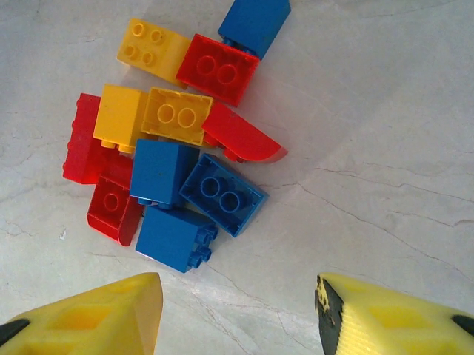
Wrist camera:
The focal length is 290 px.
From the end effector fingertips to the red lego at [215, 68] it is 14.1 cm.
From the fingertips, the distance to the blue lego at [250, 26] comes to 16.1 cm.
